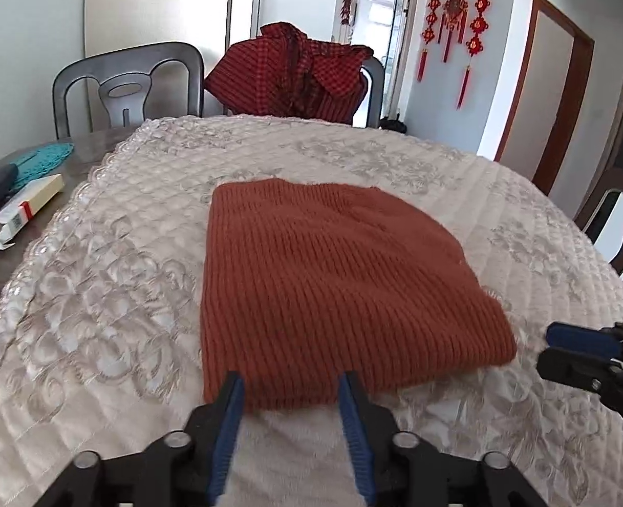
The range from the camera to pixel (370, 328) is 140 millimeters.
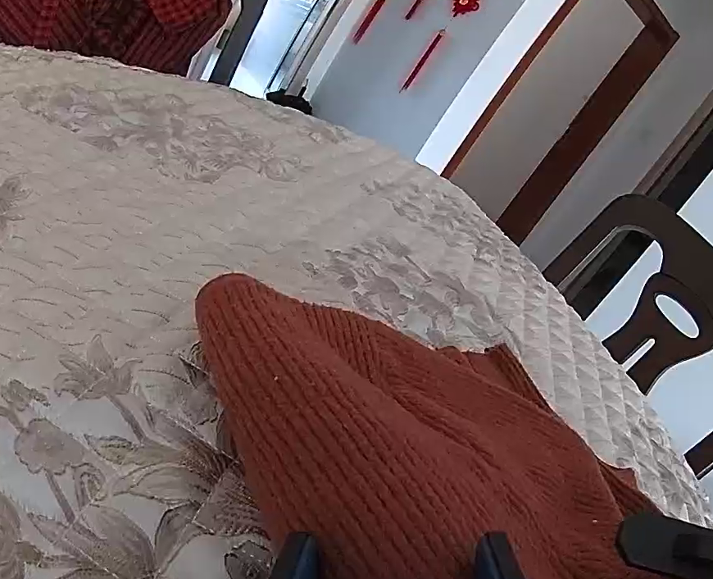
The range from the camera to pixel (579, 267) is 687 millimeters.
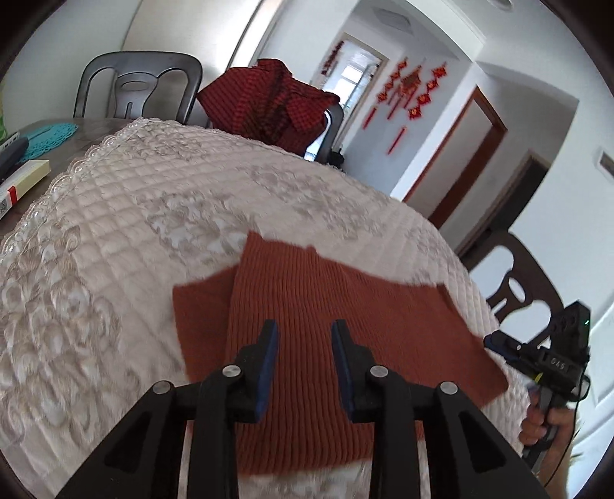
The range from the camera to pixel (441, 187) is 2248 millimeters.
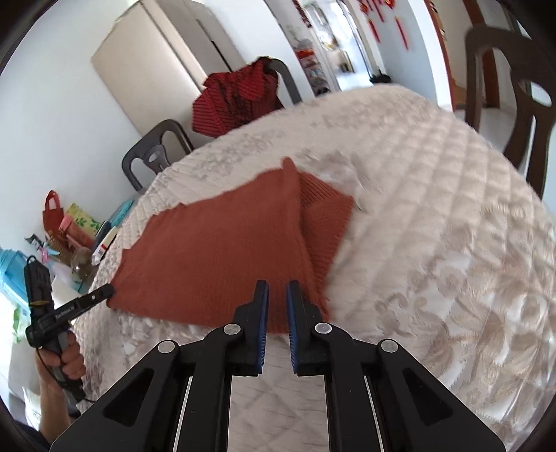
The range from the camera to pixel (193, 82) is 832 millimeters.
